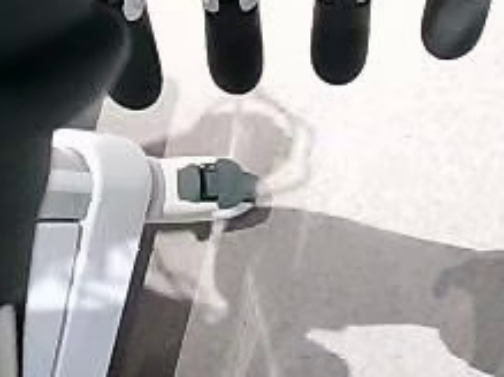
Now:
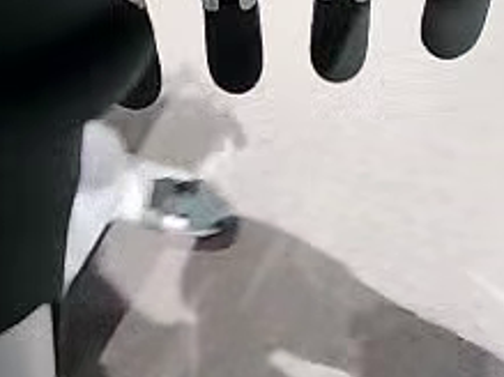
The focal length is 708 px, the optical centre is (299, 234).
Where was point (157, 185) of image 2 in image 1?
[180, 174]
